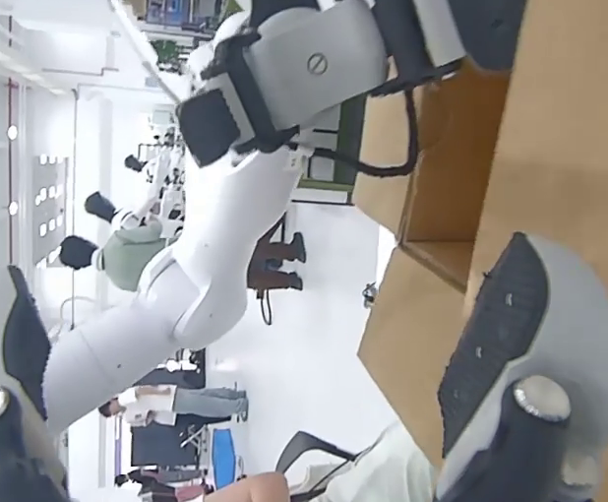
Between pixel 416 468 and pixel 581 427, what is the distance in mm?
934

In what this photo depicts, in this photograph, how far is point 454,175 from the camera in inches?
17.55

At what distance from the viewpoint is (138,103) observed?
639.6 cm

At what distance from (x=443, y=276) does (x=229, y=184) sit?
0.610 ft

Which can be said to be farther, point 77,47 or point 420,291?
point 77,47

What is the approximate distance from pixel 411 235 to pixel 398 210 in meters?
0.029

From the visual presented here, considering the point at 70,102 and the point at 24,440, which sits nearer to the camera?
the point at 24,440

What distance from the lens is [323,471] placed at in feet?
3.632

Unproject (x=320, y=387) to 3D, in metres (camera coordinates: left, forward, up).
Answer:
(-0.073, 2.734, -0.792)

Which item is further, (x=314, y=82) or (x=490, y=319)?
(x=314, y=82)

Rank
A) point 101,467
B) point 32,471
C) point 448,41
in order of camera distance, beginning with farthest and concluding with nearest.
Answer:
1. point 101,467
2. point 448,41
3. point 32,471

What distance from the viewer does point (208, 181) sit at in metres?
0.370

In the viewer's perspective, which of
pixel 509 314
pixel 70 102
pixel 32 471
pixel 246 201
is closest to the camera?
pixel 32 471

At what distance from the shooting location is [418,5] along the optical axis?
0.589 ft

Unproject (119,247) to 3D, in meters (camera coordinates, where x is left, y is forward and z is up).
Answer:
(1.129, 2.740, 0.018)

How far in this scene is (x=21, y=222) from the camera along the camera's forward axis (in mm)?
6258

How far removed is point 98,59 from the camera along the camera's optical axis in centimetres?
621.6

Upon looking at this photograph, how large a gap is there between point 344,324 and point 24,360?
96.05 inches

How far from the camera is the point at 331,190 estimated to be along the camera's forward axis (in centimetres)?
220.1

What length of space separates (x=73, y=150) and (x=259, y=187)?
696.7 cm

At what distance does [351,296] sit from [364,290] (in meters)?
0.172

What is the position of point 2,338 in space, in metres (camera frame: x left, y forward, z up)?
(0.060, 0.087, -0.017)

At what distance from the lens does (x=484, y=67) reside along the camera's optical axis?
0.181 m
